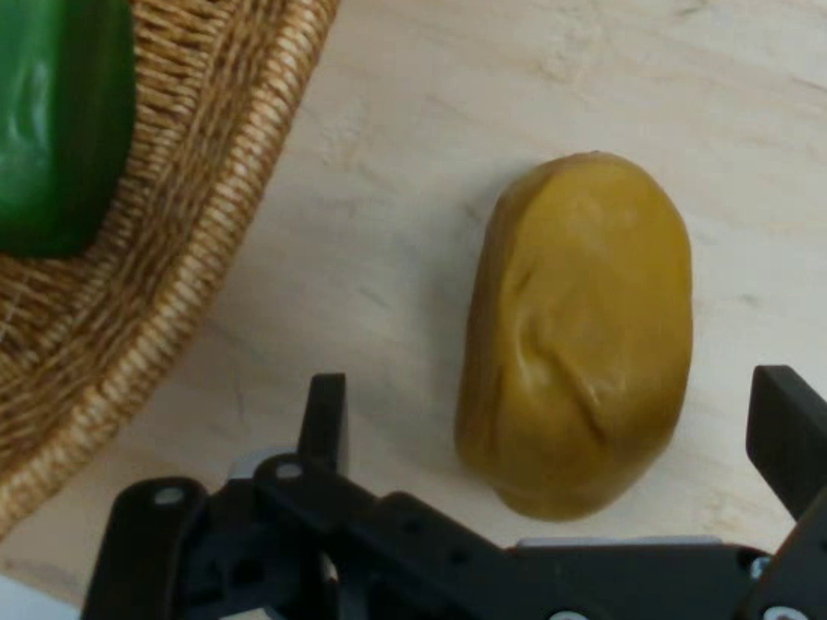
Question: Checking: how far is the green pepper located at [12, 91] from the wicker basket located at [232, 158]?
A. 160 millimetres
B. 57 millimetres
C. 95 millimetres
Answer: B

Question: Do you know how wide the yellow-brown potato is?
A. 15 millimetres
B. 29 millimetres
C. 115 millimetres
D. 58 millimetres
Answer: D

Question: How long do you think the yellow-brown potato is?
A. 98 millimetres
B. 55 millimetres
Answer: A

